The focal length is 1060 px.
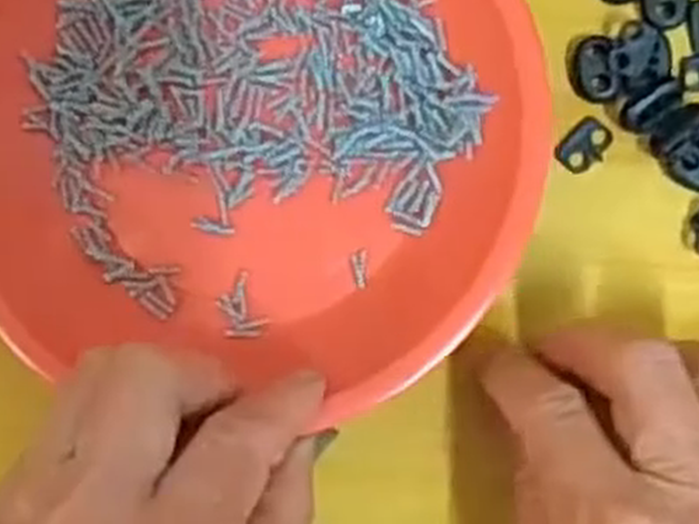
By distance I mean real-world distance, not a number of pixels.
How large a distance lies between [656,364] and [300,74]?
14.9 centimetres

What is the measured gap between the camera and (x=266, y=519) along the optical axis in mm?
307

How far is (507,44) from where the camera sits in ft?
1.097

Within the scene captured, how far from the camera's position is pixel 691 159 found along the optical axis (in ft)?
1.135

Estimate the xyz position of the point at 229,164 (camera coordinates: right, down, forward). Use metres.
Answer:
(-0.041, -0.033, 0.357)

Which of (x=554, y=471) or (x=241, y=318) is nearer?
(x=554, y=471)

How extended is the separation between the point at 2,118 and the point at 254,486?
158mm

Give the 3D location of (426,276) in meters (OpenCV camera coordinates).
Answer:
(0.024, 0.005, 0.346)

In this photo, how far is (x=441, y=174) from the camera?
34.9 cm

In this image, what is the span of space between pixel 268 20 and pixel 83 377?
14.0 centimetres

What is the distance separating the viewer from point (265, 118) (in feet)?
1.173

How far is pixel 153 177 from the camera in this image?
360 millimetres

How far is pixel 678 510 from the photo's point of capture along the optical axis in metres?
0.274

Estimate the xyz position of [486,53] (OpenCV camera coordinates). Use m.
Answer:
(0.043, -0.066, 0.339)

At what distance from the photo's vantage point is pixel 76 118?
1.188 ft

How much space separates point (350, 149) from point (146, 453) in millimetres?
130

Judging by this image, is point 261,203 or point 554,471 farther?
point 261,203

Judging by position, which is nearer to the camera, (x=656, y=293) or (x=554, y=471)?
(x=554, y=471)

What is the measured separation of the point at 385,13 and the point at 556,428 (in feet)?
0.486

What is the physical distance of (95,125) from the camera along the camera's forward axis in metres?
0.360

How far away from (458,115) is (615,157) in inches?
2.12
